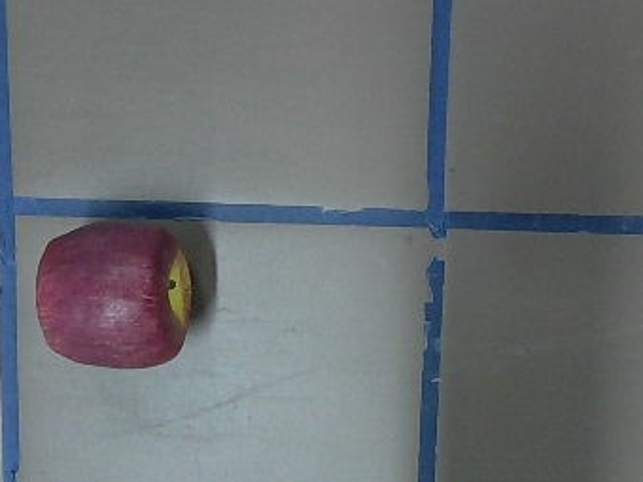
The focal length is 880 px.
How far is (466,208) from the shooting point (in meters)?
0.480

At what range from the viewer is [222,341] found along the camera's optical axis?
497mm

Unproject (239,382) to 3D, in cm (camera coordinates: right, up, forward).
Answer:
(-4.7, -8.1, 49.8)

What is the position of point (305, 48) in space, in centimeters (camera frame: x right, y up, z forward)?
(-0.8, 10.3, 47.9)

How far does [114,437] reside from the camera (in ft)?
1.659

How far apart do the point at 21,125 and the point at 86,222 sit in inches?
2.44

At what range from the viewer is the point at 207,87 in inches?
19.09

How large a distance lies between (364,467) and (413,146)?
7.25 inches

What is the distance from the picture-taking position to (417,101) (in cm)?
47.7

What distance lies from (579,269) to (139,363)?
0.241m

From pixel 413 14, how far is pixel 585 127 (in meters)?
0.111

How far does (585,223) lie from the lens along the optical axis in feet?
1.559

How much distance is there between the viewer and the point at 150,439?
0.504 meters

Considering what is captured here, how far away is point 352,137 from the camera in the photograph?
481 mm

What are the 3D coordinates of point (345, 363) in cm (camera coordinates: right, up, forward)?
(1.3, -6.9, 49.2)

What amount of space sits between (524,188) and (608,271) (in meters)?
0.065

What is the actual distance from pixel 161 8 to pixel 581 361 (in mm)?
300

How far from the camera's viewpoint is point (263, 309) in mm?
493
